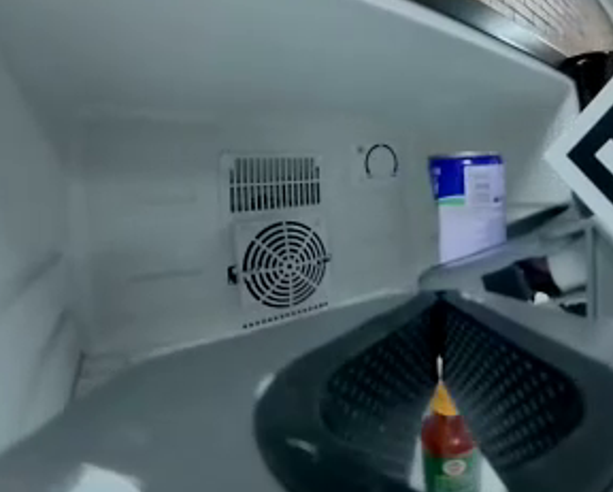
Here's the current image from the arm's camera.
How far back from the lens is the surface at (522, 5) in centimetres? No need to be exact. Tell me briefly.
I'd say 74 centimeters.
Work out which of the surface at (301, 101) and the surface at (337, 290) is closer to the camera. Tell me briefly.
The surface at (301, 101) is closer to the camera.
Depth estimate for the surface at (590, 118), please. Use centimetres. No need to be exact. Tell me briefly.
Its depth is about 8 centimeters.
How far does the camera sit from the surface at (324, 154) in centimetres? No need to be exact. Tell me briefly.
The depth is 32 centimeters.
What distance is the surface at (341, 282) from the camera at in centimetres? No need to be exact. Tell me briefly.
Its depth is about 35 centimeters.
Depth of the surface at (424, 94) from the viewer in centimetres? No need to be exact. Tell me briefly.
Around 21 centimeters.
I want to know how far the surface at (324, 154) is from the surface at (341, 282). Use centimetres. No need to be exact. Tell me briefly.
13 centimeters
